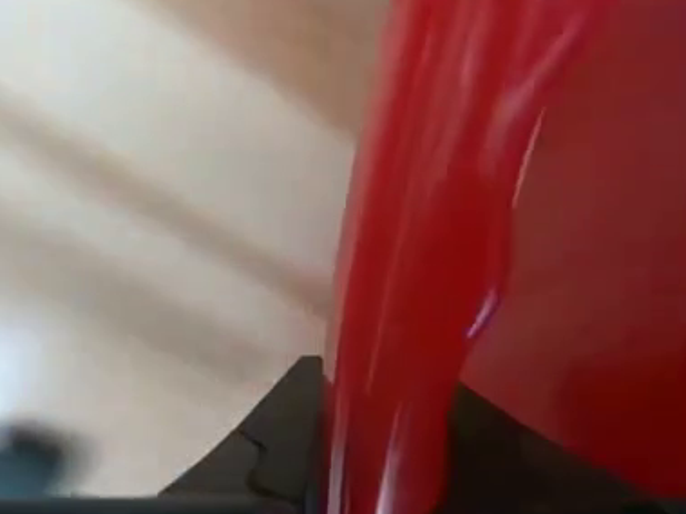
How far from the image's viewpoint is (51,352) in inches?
6.32

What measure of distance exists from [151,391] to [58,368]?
0.027 metres

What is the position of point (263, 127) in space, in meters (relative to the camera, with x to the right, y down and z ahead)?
(-0.019, -0.031, 0.142)

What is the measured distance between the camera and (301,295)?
164 millimetres

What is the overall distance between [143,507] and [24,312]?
142mm

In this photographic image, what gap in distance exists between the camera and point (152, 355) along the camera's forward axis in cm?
16.6

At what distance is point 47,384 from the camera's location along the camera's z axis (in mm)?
165

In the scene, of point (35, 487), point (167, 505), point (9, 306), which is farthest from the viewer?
point (35, 487)

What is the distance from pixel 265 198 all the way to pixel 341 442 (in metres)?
0.080

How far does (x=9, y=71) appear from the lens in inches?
5.01

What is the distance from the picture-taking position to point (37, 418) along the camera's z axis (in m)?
0.171

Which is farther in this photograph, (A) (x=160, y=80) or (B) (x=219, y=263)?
(B) (x=219, y=263)

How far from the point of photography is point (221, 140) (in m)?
0.141

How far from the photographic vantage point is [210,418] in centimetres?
18.0

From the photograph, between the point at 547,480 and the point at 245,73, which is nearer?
the point at 547,480

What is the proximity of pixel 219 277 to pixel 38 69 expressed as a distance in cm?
6.6

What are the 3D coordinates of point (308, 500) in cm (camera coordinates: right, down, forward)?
(-0.4, 2.6, 6.2)
